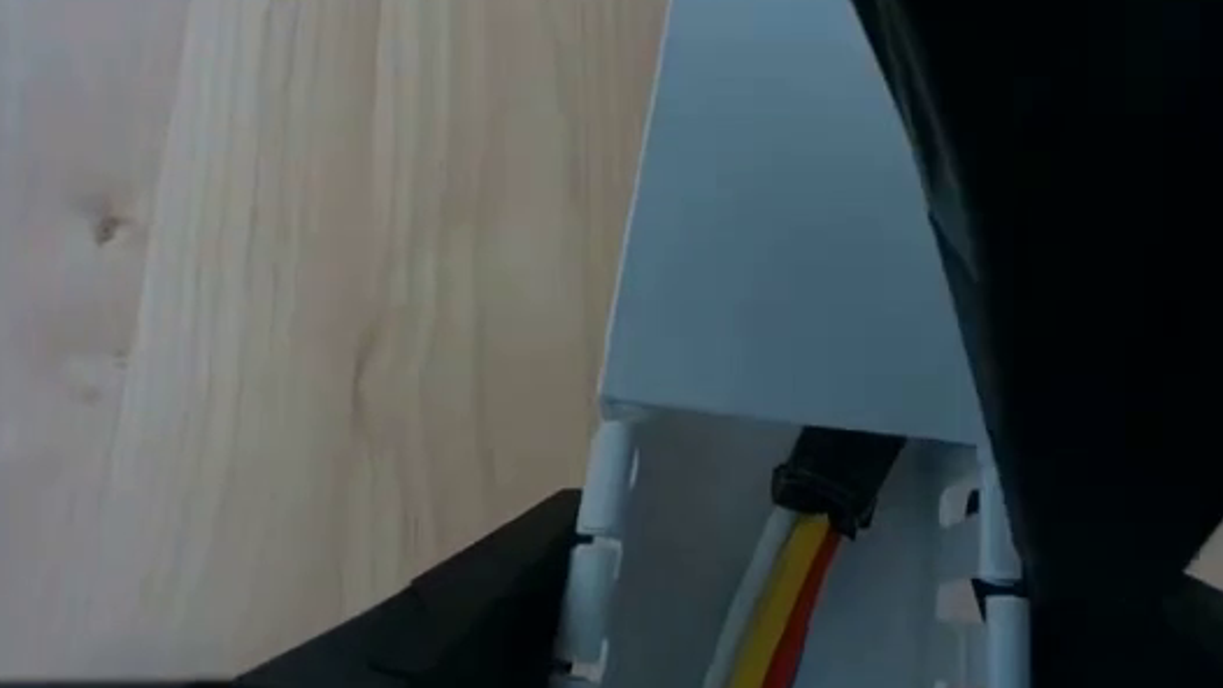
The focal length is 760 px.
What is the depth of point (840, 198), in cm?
10.1
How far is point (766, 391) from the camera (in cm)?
9.6
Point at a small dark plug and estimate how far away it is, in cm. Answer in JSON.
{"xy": [831, 477], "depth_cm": 11.2}
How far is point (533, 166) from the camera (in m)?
0.15
